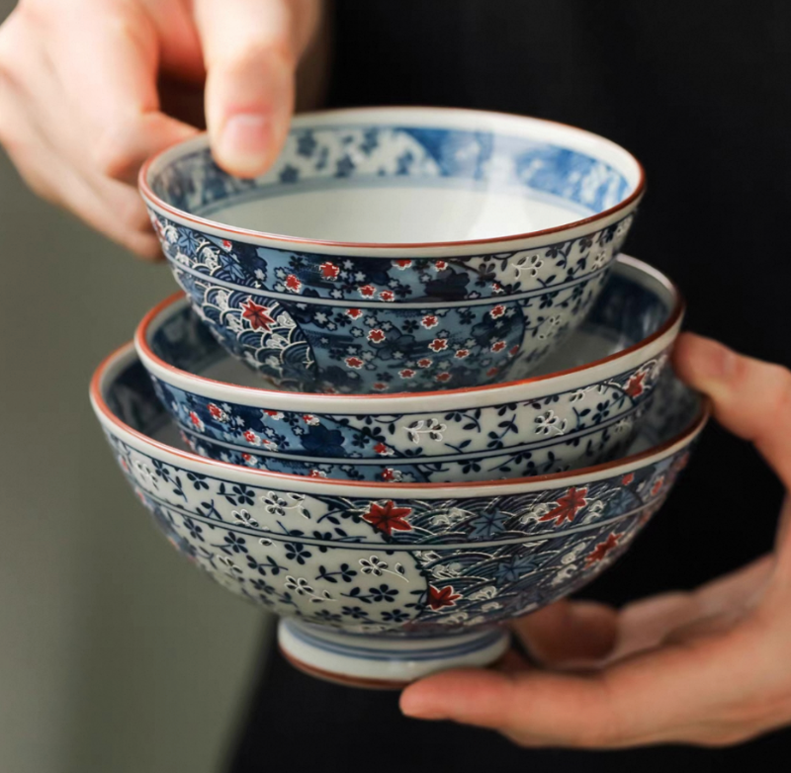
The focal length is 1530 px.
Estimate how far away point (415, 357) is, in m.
0.34
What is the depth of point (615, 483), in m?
0.34
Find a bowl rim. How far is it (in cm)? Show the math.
Location: (372, 484)
Edges: (95, 410), (678, 450)
Size in the image = √((678 − 95)² + (450 − 410)²) = 584 px
Physical size ≈ 12.9 cm
Depth = focal length × physical size ÷ size in the image = 1530 × 12.9 ÷ 584 = 33.8 cm
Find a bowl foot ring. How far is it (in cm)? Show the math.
Location: (385, 654)
Edges: (284, 654), (503, 654)
Size in the image = 503 − 284 = 219 px
Physical size ≈ 5.5 cm
Depth = focal length × physical size ÷ size in the image = 1530 × 5.5 ÷ 219 = 38.4 cm
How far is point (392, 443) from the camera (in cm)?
32.9
